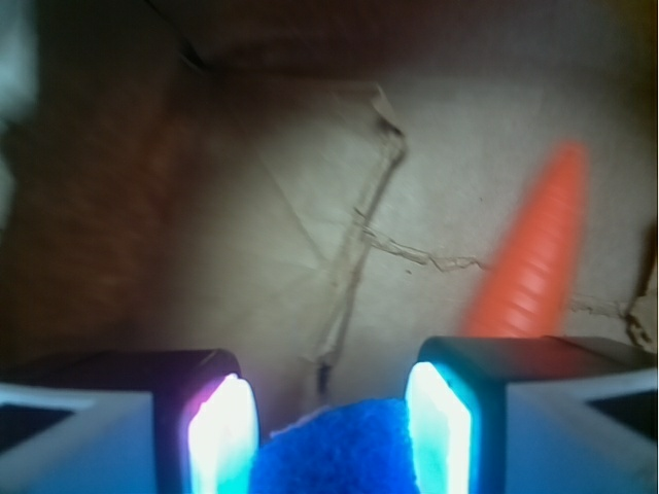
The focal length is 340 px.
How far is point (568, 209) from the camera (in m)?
0.12
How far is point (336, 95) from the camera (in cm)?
14.0
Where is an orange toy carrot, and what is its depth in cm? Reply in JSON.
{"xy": [530, 257], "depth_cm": 11.8}
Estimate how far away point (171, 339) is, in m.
0.15
